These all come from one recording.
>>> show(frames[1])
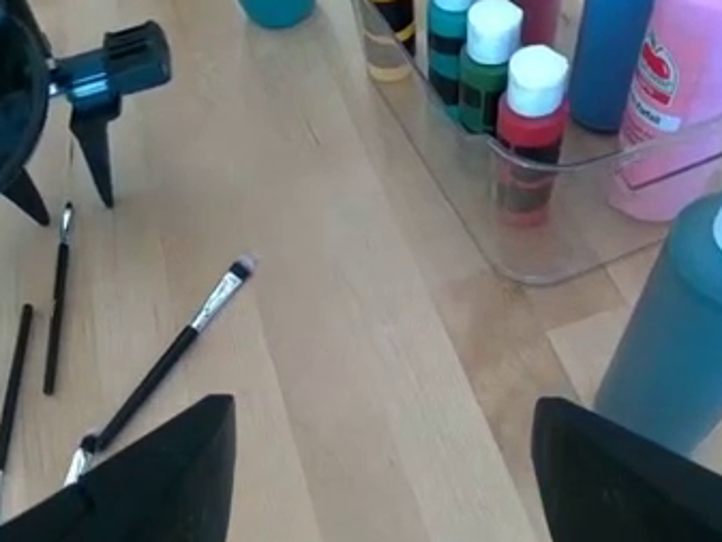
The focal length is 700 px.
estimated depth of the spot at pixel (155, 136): 485 millimeters
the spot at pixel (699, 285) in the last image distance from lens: 222 millimeters
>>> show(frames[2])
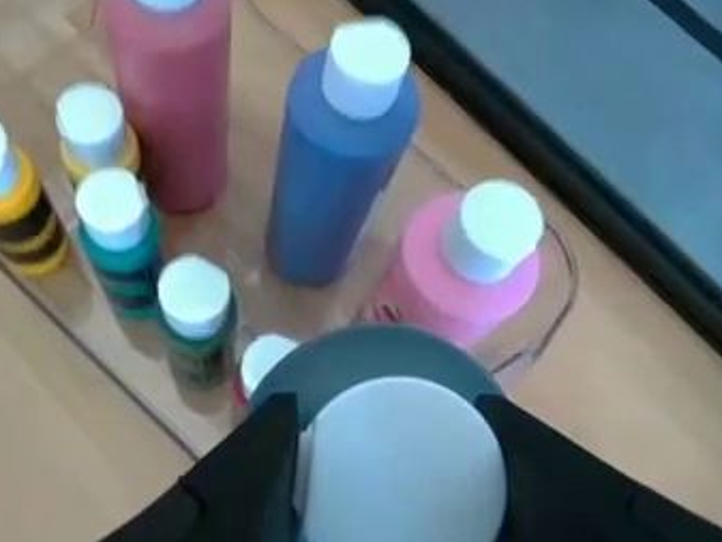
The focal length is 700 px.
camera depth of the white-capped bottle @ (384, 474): 86 millimeters
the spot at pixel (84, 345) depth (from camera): 343 millimeters
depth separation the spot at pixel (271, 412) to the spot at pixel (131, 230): 173 millimeters
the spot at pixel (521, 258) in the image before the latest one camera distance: 397 millimeters
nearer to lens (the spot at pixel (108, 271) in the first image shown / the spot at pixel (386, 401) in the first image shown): the spot at pixel (386, 401) in the first image shown
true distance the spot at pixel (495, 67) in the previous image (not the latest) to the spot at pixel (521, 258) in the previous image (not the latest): 103 millimeters
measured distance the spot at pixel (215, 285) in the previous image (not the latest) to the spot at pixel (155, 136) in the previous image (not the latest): 142 millimeters
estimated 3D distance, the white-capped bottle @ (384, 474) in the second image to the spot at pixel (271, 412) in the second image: 20 millimeters
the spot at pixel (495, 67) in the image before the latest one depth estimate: 370 millimeters
